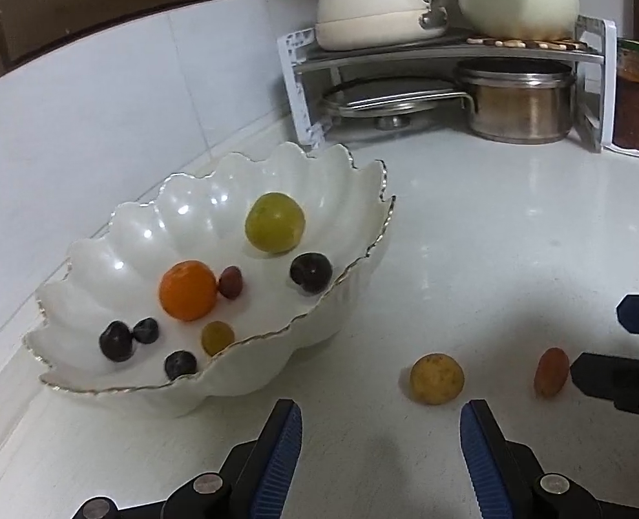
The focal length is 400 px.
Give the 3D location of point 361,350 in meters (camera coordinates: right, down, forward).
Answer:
(0.025, 0.055, 0.234)

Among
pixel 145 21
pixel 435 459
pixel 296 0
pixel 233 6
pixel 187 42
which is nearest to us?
pixel 435 459

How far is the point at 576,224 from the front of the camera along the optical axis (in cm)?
28.5

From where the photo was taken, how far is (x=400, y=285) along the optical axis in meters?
0.274

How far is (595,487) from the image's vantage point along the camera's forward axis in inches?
4.90

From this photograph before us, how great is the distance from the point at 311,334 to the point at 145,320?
15.1 centimetres

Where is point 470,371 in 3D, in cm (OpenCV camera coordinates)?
(8.2, 6.1, 20.0)

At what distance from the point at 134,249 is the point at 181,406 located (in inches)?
8.26

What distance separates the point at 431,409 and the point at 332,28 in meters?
0.446

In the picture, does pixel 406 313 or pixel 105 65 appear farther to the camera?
pixel 105 65

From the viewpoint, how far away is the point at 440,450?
16.7cm

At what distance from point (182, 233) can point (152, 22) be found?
0.791 feet

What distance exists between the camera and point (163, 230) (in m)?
0.365

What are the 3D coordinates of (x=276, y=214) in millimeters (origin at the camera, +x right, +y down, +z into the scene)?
(-33, -34, 305)

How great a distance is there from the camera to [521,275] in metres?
0.251

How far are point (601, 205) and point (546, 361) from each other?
0.218 meters

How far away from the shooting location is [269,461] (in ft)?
0.279

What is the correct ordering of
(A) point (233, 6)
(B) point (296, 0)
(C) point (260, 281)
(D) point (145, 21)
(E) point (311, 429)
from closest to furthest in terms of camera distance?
(E) point (311, 429) < (C) point (260, 281) < (D) point (145, 21) < (A) point (233, 6) < (B) point (296, 0)

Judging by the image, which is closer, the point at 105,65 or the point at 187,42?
the point at 105,65

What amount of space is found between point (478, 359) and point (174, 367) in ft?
0.601

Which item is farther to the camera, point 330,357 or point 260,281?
point 260,281

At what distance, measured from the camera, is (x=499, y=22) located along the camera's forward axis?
383mm

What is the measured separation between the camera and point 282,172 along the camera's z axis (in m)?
0.366
